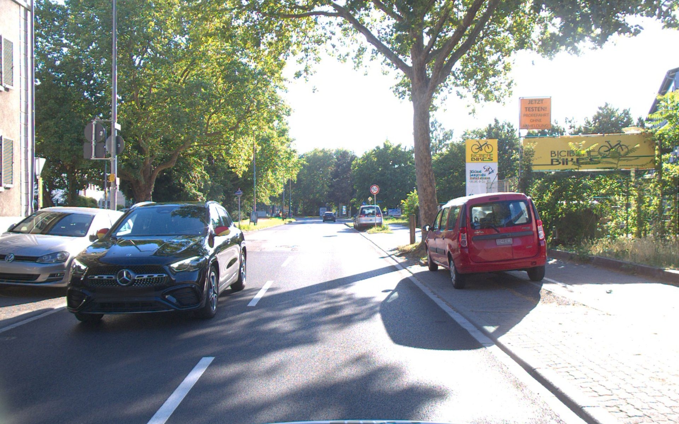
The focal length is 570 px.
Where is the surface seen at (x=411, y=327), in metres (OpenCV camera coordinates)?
(0.85, 1.45, 7.29)

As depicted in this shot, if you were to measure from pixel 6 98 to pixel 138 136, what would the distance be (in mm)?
26136

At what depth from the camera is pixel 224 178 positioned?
6986 cm

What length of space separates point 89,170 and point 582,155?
35.1 m

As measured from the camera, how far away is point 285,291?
10.3 meters

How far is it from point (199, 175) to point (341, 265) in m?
39.5

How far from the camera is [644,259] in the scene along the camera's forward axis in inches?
458

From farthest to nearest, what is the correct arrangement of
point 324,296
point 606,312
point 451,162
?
1. point 451,162
2. point 324,296
3. point 606,312

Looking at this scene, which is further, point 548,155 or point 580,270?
point 548,155

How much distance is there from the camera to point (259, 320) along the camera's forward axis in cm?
755

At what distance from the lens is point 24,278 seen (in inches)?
379

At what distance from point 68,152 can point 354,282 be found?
94.8 feet

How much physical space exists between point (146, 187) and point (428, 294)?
130 feet

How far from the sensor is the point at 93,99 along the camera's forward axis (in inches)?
1533

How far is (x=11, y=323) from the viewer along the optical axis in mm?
7778

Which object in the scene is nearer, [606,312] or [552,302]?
[606,312]

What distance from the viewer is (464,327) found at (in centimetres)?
726

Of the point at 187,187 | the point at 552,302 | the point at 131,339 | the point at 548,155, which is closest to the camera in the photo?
the point at 131,339

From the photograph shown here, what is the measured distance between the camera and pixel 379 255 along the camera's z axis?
17869 mm

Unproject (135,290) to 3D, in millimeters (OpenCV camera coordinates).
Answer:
(-2738, 1022, 7457)

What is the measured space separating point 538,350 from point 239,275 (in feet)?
19.2

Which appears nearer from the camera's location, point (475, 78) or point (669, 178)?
point (669, 178)

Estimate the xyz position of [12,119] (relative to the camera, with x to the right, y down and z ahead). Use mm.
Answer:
(-10083, -2568, 17304)
